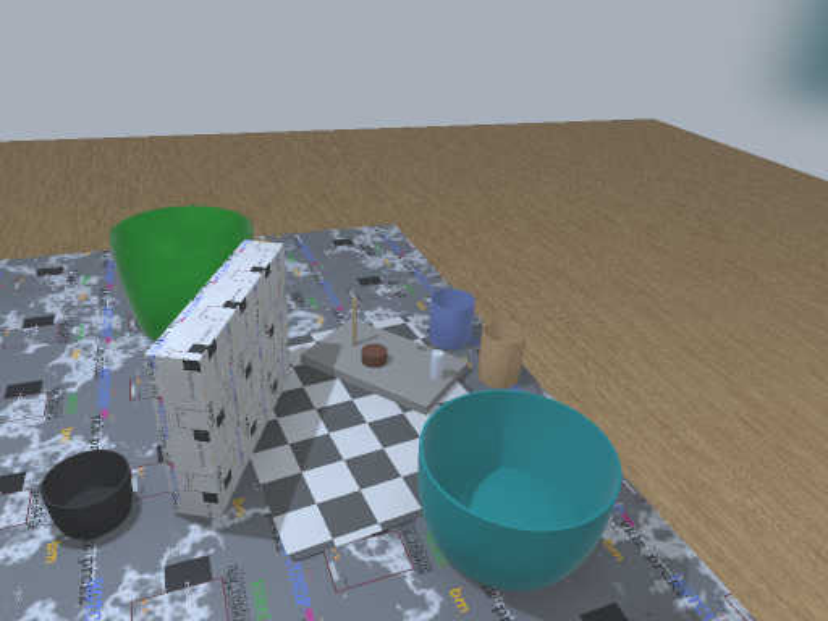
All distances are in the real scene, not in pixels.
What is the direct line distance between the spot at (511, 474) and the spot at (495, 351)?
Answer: 0.164 m
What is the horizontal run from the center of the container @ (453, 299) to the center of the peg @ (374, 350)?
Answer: 0.131 m
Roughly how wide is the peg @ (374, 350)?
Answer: 0.032 m
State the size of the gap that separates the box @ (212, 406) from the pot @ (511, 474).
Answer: 0.177 m
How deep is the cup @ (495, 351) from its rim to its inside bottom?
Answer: 0.066 m
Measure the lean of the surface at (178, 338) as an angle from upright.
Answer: 90°
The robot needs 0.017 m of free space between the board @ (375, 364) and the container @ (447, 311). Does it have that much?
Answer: Yes
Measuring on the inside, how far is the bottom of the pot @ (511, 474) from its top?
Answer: 0.089 m
